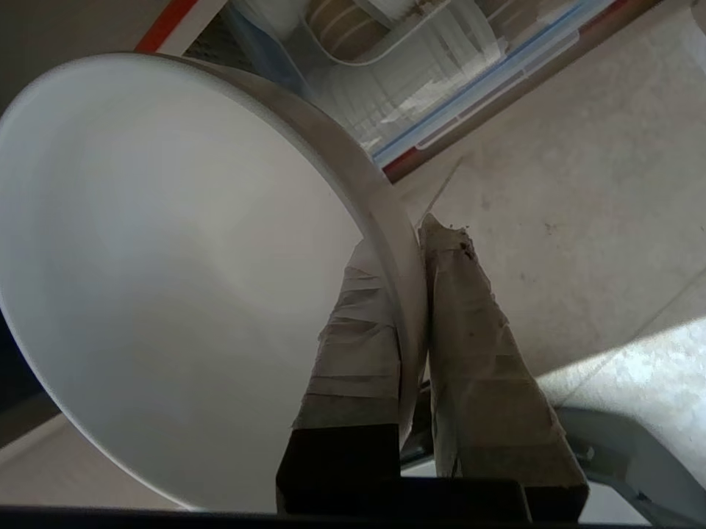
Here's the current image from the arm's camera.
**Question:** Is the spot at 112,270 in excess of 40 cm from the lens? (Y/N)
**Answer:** N

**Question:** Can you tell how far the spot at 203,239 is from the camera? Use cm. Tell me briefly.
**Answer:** Around 16.0 cm.

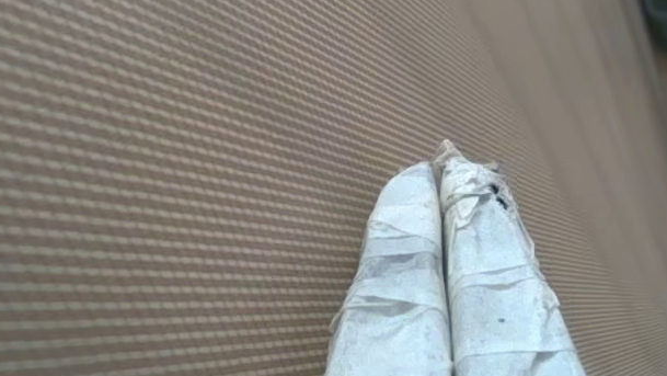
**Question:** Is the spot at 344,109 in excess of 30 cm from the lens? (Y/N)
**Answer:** N

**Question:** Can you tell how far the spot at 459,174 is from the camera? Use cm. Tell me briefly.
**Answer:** Around 12.9 cm.

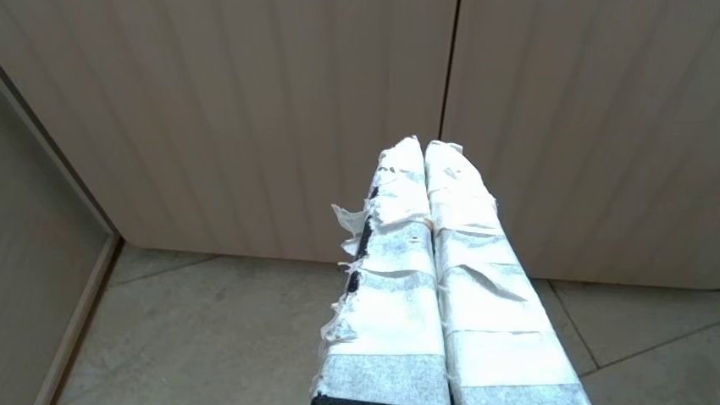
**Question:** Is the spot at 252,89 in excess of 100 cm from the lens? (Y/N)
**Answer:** N

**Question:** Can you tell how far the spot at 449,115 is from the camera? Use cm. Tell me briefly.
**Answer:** Around 52.5 cm.

